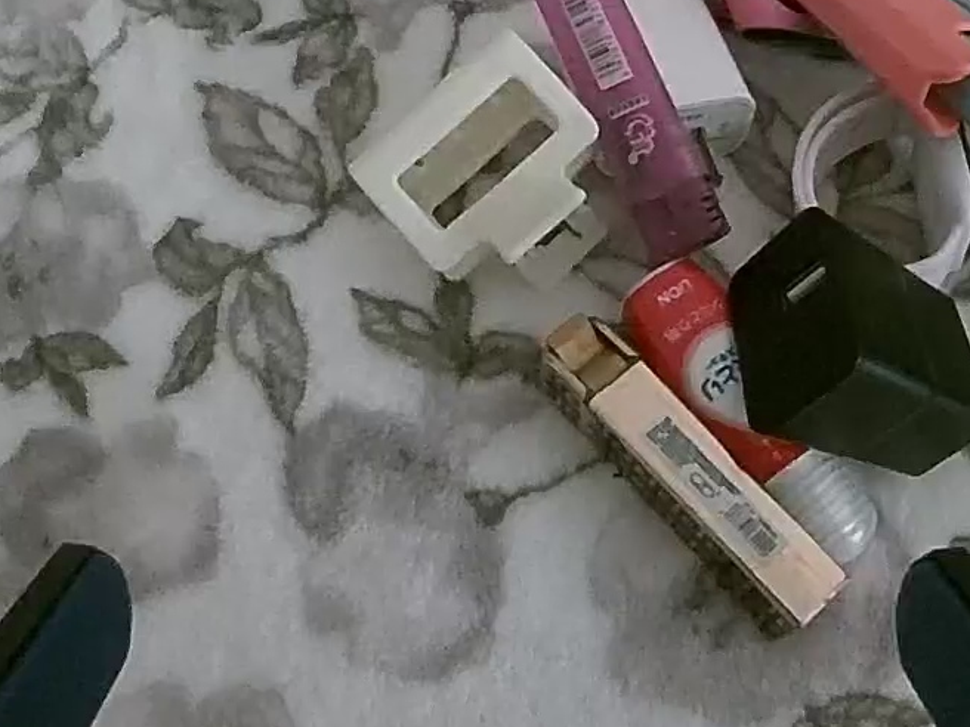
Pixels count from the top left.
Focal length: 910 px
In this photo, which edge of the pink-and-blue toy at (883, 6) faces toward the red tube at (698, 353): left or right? left
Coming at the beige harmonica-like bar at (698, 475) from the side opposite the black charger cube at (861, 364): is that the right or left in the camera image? left
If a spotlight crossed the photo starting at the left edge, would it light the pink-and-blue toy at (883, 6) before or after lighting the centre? after
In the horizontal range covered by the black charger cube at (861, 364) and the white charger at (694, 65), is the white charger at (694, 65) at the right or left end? left
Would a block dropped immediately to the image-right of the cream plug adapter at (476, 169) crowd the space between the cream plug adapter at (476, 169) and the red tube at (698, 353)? yes
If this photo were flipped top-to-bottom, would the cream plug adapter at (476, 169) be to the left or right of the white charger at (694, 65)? left
